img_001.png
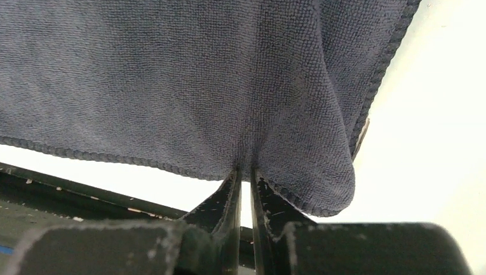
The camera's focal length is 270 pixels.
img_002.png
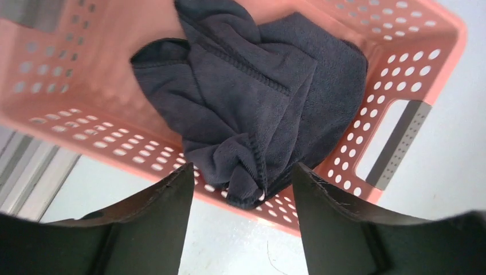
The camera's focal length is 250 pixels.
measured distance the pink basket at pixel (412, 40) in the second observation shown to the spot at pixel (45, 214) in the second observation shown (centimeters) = 40
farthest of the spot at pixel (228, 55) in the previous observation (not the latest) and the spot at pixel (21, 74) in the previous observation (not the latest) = spot at pixel (21, 74) in the previous observation (not the latest)
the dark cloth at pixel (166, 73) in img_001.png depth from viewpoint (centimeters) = 13
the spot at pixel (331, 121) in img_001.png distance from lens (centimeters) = 12
